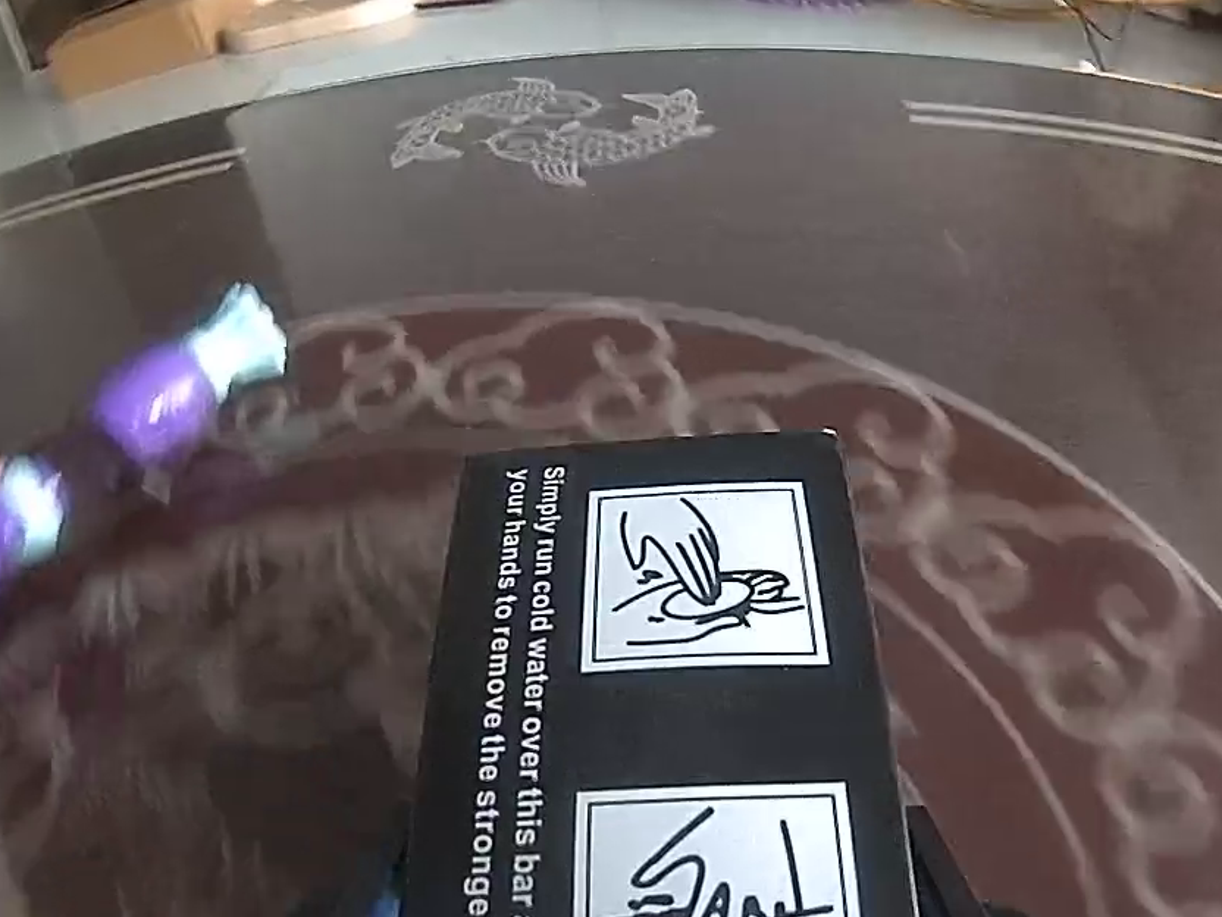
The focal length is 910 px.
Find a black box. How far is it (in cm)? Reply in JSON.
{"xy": [658, 900], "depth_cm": 8.4}
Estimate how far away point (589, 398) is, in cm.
19.0
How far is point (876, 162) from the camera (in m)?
0.250
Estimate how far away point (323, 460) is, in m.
0.186
